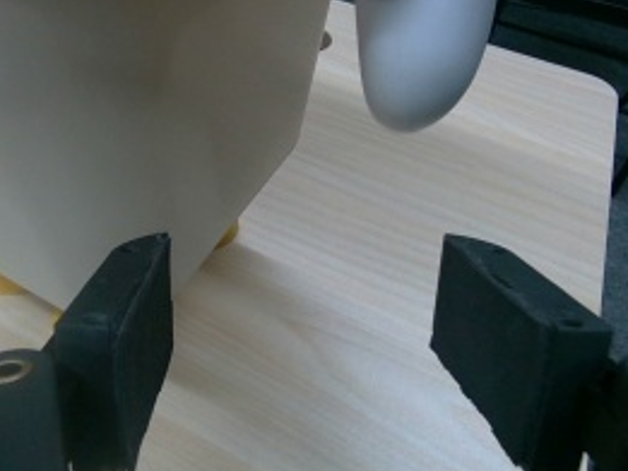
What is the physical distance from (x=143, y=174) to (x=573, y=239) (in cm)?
28.2

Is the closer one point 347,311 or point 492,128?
point 347,311

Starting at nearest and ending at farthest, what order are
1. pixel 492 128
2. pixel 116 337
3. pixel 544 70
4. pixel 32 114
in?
pixel 116 337
pixel 32 114
pixel 492 128
pixel 544 70

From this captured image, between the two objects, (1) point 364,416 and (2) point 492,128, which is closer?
(1) point 364,416

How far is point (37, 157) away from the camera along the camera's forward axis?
0.373ft

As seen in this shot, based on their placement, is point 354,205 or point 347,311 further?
point 354,205

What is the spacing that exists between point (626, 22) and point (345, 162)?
1.09 meters

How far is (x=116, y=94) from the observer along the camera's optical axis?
0.347ft

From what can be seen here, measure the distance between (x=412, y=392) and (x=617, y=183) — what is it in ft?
4.42

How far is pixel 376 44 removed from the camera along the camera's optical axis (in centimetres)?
8.4

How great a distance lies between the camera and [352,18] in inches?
18.86

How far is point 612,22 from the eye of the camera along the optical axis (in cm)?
115.5

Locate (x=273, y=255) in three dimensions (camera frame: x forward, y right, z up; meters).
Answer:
(0.284, -0.023, -0.011)

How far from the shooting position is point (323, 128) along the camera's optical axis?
1.196ft

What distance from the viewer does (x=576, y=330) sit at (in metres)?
0.07

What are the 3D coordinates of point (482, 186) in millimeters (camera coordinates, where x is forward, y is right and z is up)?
(348, 107, 32)

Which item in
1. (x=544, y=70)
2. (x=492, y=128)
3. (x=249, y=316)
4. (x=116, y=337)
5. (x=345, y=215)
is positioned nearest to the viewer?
(x=116, y=337)

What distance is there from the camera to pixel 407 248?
302 millimetres

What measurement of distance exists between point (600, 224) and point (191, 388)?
26.5 cm

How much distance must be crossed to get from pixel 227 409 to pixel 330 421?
1.78 inches

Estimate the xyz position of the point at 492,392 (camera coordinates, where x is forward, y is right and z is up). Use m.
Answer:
(0.083, 0.027, -0.024)

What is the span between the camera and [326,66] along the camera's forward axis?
0.42m

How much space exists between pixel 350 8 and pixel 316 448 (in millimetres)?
405
